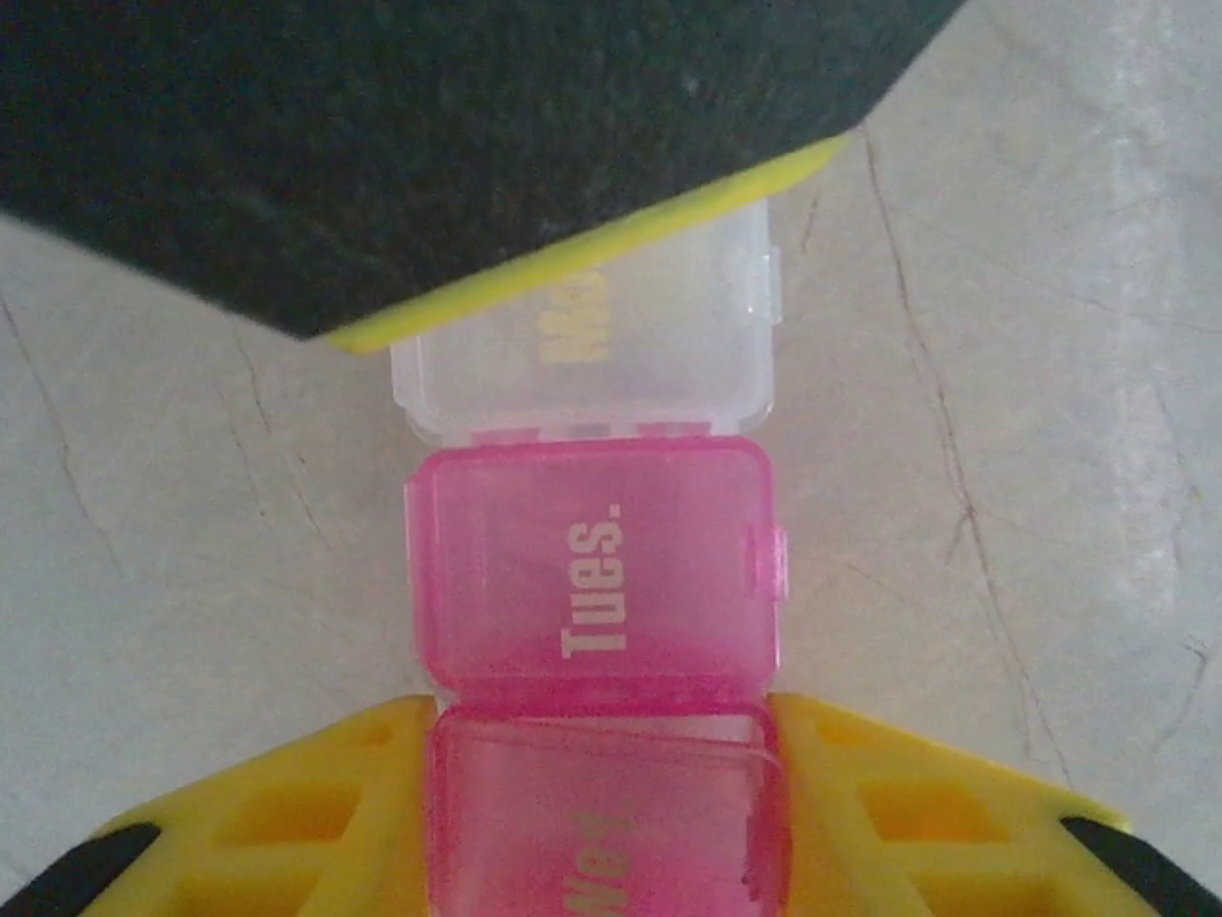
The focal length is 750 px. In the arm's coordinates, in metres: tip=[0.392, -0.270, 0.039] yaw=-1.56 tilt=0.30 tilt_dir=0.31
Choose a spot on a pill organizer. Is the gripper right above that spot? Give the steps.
Pill organizer: pixel (592, 574)
Going straight down, the gripper lands at: (606, 744)
Offset right in the picture: about -0.002 m
Offset up in the picture: about 0.022 m
Picture right, in the arm's axes = (cos(yaw), sin(yaw)) = (cos(-1.56), sin(-1.56)) = (0.011, -1.000)
Picture up, in the arm's axes = (-sin(yaw), cos(yaw)) = (1.000, 0.011)
Move = offset right * picture right + offset up * picture up = -0.002 * (0.011, -1.000) + 0.022 * (1.000, 0.011) = (0.022, 0.002) m
Target = tip + move = (0.392, -0.270) + (0.022, 0.002) = (0.414, -0.268) m
Distance to move = sqrt(0.022^2 + 0.002^2) = 0.022 m
Lined up (within 0.02 m)? 0.022 >= 0.02, so no
